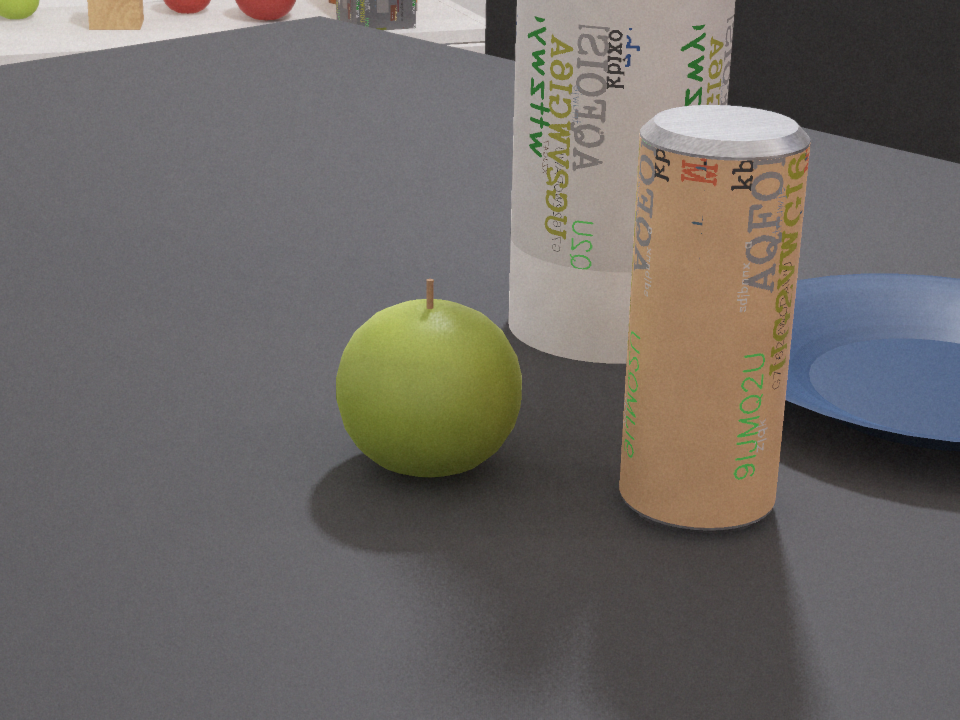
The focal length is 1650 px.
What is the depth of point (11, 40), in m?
1.915
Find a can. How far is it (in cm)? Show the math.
Location: (711, 315)
Edges: (702, 534), (726, 105)
Apparent size = sqrt((726 - 702)**2 + (534 - 105)**2) = 430 px
Physical size ~ 13.9 cm
Distance = focal length * physical size / apparent size = 1650 * 13.9 / 430 = 53.3 cm
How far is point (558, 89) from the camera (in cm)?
64.7
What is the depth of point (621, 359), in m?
0.681
